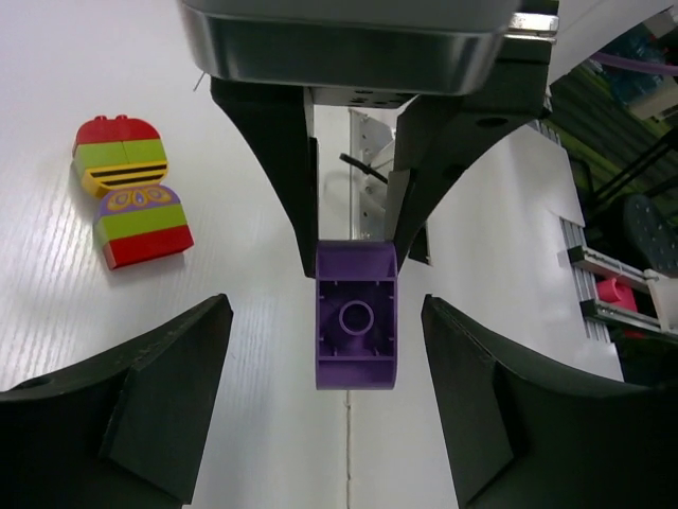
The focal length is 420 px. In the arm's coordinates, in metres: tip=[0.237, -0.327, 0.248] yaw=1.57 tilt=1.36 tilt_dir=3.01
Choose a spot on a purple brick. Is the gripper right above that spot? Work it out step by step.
Purple brick: at (356, 270)
Going straight down, the gripper lands at: (307, 316)
Error right in the picture ≈ 0.014 m
Error up in the picture ≈ 0.018 m
Picture right, in the arm's axes = (cos(yaw), sin(yaw)) = (cos(1.57), sin(1.57)) = (0.001, 1.000)
Picture up, in the arm's axes = (-sin(yaw), cos(yaw)) = (-1.000, 0.001)
Move = error right × picture right + error up × picture up = 0.014 × (0.001, 1.000) + 0.018 × (-1.000, 0.001) = (-0.018, 0.014) m
New position = tip + move = (0.237, -0.327) + (-0.018, 0.014) = (0.219, -0.313) m
Length of the move = √((-0.018)² + 0.014²) = 0.023 m
Lined up (within 0.02 m)? 0.023 ≥ 0.02, so no
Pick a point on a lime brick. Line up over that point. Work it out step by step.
Lime brick: at (159, 217)
Going straight down, the gripper lands at: (307, 316)
Error right in the picture ≈ -0.045 m
Error up in the picture ≈ 0.129 m
Picture right, in the arm's axes = (cos(yaw), sin(yaw)) = (cos(1.57), sin(1.57)) = (0.001, 1.000)
Picture up, in the arm's axes = (-sin(yaw), cos(yaw)) = (-1.000, 0.001)
Move = error right × picture right + error up × picture up = -0.045 × (0.001, 1.000) + 0.129 × (-1.000, 0.001) = (-0.129, -0.045) m
New position = tip + move = (0.237, -0.327) + (-0.129, -0.045) = (0.108, -0.372) m
Length of the move = √((-0.129)² + (-0.045)²) = 0.137 m
Lined up before the move (within 0.02 m)? 0.137 ≥ 0.02, so no
